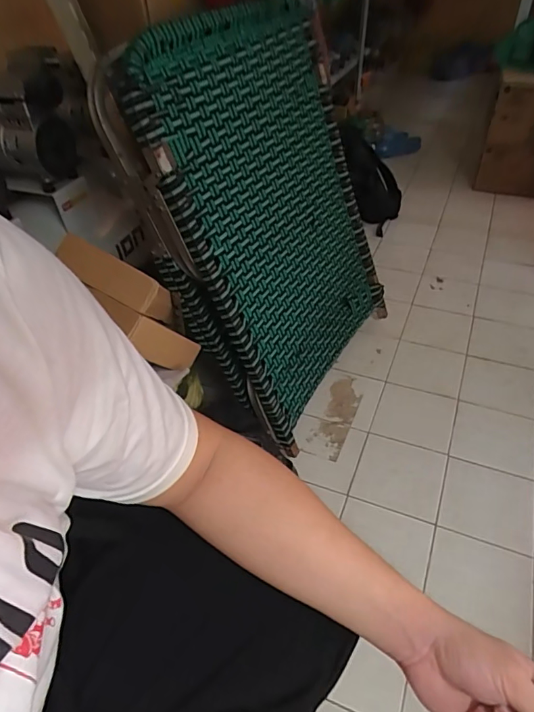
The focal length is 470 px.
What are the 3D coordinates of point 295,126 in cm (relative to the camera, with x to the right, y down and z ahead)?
(6.7, -54.7, 114.4)

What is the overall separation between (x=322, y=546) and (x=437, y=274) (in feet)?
5.490

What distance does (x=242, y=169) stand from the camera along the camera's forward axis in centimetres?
97.6

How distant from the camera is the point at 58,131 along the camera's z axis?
3.855 ft

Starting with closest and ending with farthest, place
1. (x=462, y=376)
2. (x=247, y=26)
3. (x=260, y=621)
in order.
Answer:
1. (x=260, y=621)
2. (x=247, y=26)
3. (x=462, y=376)

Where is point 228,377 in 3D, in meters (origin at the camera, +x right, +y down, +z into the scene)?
(-0.091, 0.052, 1.097)

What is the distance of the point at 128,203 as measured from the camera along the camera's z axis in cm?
138.6

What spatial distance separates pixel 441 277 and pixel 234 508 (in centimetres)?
166.9

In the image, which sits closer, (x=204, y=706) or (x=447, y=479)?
(x=204, y=706)

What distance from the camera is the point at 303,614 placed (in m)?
0.409

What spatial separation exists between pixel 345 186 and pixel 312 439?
2.358 ft

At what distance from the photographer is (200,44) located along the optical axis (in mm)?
869

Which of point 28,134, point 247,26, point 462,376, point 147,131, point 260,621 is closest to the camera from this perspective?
point 260,621

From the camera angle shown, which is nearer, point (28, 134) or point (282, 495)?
point (282, 495)

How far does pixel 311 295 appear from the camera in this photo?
123.5 centimetres

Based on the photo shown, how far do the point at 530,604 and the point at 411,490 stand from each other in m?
0.317

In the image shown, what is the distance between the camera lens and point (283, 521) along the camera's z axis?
40.3 cm

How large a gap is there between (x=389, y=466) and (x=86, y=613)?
0.912 m

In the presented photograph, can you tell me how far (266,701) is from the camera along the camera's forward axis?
16.78 inches

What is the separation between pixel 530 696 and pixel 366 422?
95.0 cm

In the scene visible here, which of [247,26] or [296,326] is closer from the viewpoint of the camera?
[247,26]

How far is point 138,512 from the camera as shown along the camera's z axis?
1.424ft

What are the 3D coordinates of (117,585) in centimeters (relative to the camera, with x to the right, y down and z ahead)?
(-13.2, 20.3, 40.8)
